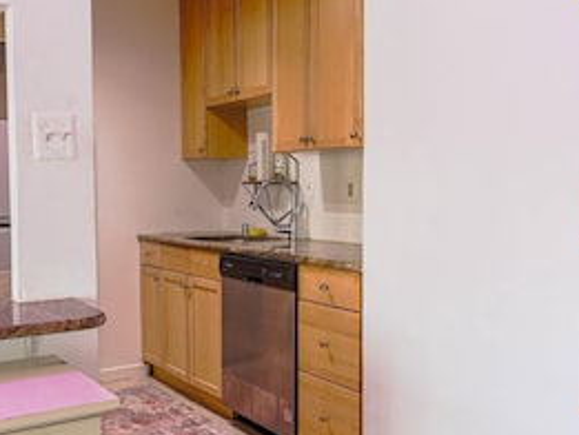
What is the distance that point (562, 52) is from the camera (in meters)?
1.99

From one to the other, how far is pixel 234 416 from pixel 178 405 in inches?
16.4

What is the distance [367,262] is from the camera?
265 centimetres

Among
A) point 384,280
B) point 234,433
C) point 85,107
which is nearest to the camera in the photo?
point 85,107

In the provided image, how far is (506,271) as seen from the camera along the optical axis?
2130 millimetres

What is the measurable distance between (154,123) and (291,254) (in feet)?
5.56

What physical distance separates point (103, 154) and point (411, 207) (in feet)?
7.62

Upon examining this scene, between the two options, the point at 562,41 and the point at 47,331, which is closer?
the point at 47,331

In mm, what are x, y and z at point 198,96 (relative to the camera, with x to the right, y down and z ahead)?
(-603, -770, 4199)

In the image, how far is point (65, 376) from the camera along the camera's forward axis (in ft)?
4.83

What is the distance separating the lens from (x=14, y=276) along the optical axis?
5.39 feet

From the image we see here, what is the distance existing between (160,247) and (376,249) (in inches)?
72.1

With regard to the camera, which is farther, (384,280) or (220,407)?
(220,407)

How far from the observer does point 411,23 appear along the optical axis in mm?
2447

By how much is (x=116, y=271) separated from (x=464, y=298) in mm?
2542

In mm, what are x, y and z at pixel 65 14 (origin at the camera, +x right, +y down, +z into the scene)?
(-607, -543, 1722)

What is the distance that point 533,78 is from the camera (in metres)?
2.06

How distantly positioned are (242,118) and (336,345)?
1980mm

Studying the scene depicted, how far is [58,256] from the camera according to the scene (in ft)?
5.62

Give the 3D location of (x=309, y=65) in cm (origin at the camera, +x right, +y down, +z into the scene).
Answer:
(8, -72, 320)

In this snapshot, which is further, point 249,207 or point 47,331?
point 249,207

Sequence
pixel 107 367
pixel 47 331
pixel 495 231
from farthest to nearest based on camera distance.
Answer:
1. pixel 107 367
2. pixel 495 231
3. pixel 47 331

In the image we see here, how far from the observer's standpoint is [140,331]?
4288 mm
